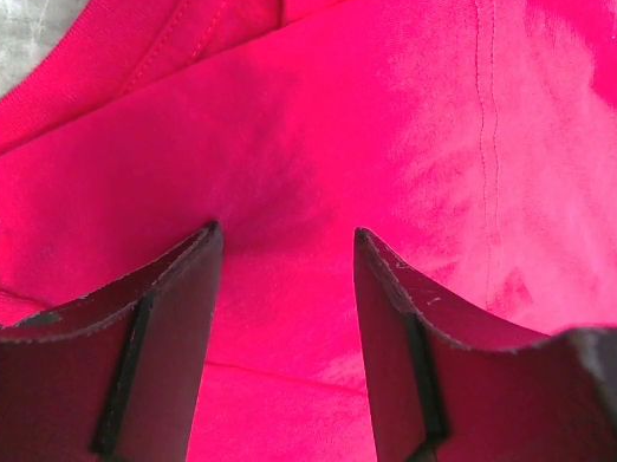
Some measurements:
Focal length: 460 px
How far forward until the jaws are level with the red cloth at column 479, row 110, in cm? Just the number. -> 5.2
how far left-right is the red cloth relative to the hand
(in cm) -> right 7.2
